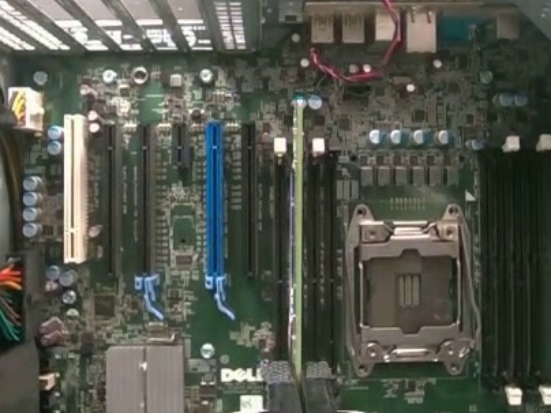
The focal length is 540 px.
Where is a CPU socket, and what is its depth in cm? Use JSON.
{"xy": [409, 291], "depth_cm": 32.1}
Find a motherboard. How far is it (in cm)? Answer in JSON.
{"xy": [242, 213], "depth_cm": 32.2}
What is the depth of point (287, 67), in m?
0.326
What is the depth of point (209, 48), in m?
0.313
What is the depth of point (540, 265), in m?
0.324
